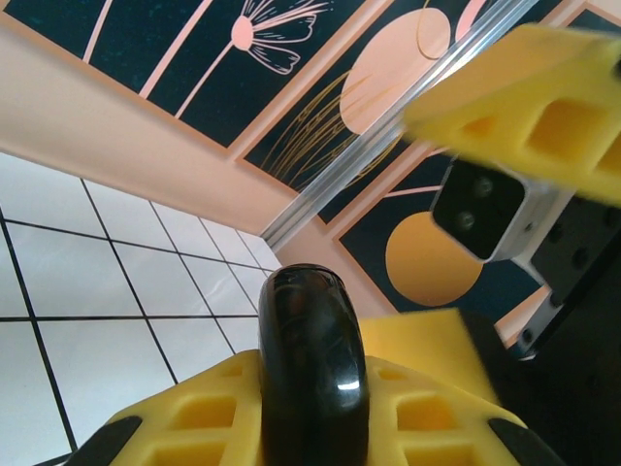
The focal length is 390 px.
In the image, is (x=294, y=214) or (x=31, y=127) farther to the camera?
(x=294, y=214)

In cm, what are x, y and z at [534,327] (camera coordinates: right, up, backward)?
(8.9, -3.6, -15.0)

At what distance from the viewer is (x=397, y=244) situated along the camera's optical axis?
2.459 feet

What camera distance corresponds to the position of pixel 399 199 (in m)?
0.763

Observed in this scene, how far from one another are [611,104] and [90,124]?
48.9 cm

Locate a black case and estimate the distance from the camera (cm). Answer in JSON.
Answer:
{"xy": [310, 369], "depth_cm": 6.5}

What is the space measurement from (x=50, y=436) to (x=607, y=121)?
29.4 cm

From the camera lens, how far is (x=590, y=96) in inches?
2.59

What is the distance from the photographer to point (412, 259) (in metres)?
0.731

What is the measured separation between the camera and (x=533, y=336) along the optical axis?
0.491ft

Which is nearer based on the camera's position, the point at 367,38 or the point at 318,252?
the point at 367,38

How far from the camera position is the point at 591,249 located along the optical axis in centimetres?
12.3

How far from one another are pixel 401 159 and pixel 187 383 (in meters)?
0.752

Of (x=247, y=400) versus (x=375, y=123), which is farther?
(x=375, y=123)

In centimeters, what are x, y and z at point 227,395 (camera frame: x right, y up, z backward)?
(-1.5, -3.0, -7.3)

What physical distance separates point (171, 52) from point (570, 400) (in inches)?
18.45

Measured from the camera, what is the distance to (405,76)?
28.41 inches

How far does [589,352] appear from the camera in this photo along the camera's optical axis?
0.117 metres
